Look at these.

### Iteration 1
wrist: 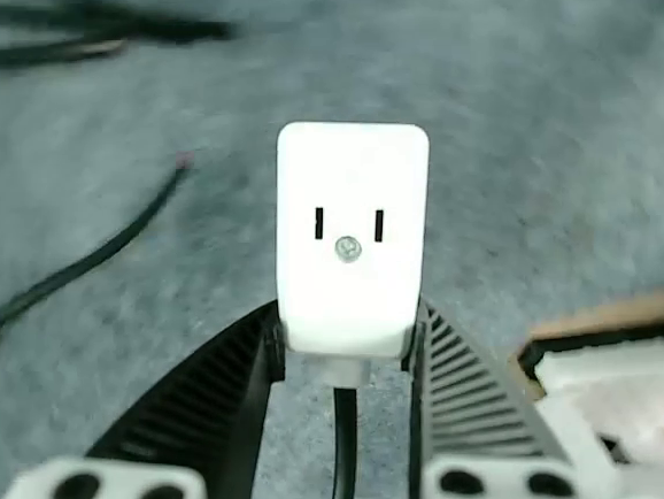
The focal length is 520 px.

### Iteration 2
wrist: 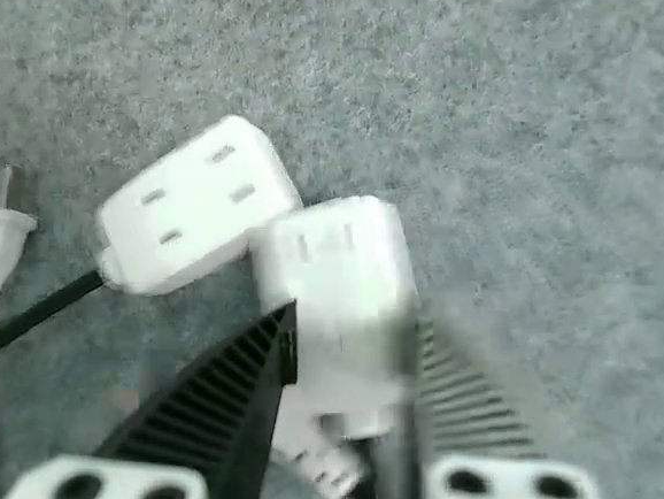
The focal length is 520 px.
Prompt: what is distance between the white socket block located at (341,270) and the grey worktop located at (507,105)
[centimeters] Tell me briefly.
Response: It's about 5.7 cm.

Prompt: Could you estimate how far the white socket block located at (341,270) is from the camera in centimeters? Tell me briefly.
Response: That's 12.0 cm.

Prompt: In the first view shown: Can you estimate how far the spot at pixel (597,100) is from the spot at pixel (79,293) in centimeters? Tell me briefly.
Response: 19.1 cm or so.

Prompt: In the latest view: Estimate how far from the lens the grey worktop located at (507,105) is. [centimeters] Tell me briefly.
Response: Looks like 12.6 cm.

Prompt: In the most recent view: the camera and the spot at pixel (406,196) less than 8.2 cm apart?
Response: No

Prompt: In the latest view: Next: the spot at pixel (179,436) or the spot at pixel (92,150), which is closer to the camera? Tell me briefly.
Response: Closer: the spot at pixel (179,436)

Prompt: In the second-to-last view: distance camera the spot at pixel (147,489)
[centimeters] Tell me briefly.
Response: It's 7.2 cm away.

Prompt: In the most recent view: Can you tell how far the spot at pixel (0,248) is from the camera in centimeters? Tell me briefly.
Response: 13.9 cm.

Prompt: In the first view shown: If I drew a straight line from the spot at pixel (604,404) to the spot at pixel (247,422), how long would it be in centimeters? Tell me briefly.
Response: Just about 16.8 cm.

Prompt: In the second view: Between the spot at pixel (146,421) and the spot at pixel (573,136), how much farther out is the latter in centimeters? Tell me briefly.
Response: Roughly 3.5 cm.

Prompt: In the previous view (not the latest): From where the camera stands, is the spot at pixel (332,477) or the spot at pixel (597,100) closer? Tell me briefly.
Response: The spot at pixel (597,100) is nearer.

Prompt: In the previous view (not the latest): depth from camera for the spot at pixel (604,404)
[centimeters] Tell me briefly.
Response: Maybe 20.8 cm.

